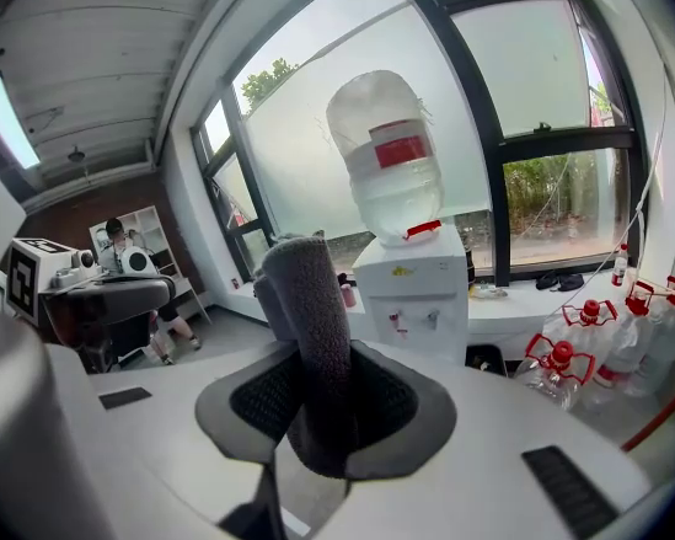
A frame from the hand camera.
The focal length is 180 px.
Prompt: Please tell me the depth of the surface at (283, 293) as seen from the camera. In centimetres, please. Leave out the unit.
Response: 9.1

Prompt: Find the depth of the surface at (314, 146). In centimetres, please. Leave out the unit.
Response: 111.4

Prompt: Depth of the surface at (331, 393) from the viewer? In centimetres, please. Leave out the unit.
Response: 9.3

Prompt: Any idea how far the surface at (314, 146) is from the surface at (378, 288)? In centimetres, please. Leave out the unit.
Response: 110.4

